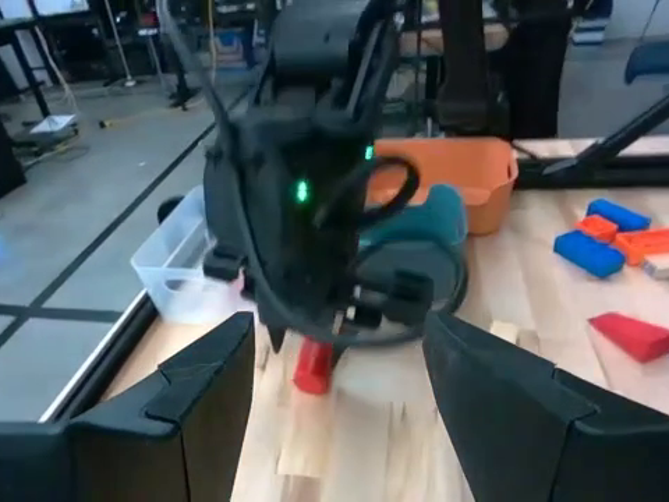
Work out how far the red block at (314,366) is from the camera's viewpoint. 400 millimetres.
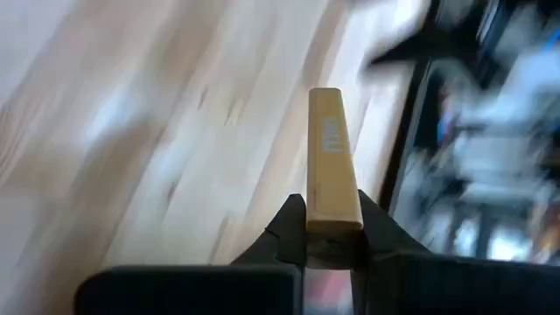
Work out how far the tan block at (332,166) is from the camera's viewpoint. 91 millimetres.
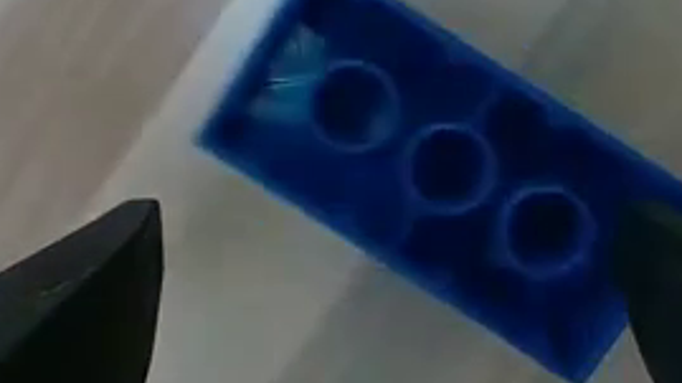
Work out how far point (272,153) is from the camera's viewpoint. 116 millimetres.
